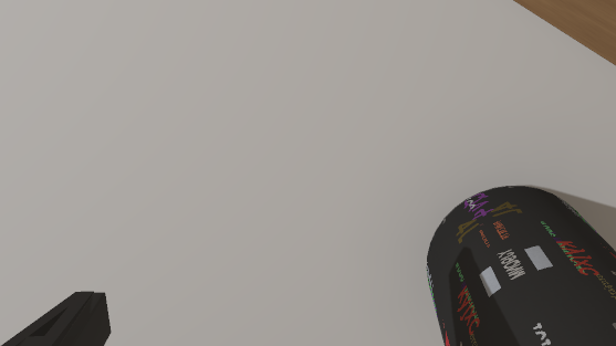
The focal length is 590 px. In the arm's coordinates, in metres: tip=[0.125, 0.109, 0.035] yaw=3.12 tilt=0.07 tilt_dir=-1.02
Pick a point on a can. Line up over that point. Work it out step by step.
Can: at (541, 299)
Where the gripper would land: (366, 147)
Gap right in the picture ~ 0.043 m
Gap up in the picture ~ -0.017 m
Picture right, in the arm's axes = (cos(yaw), sin(yaw)) = (cos(3.12), sin(3.12)) = (-1.000, 0.022)
Picture up, in the arm's axes = (-sin(yaw), cos(yaw)) = (-0.022, -1.000)
Move = gap right * picture right + gap up * picture up = 0.043 * (-1.000, 0.022) + (-0.017) * (-0.022, -1.000) = (-0.043, 0.018) m
Goal = tip + move = (0.125, 0.109) + (-0.043, 0.018) = (0.082, 0.127) m
Distance to move = sqrt((-0.043)**2 + 0.018**2) = 0.047 m
Lined up before the move (within 0.02 m)? 0.047 >= 0.02, so no
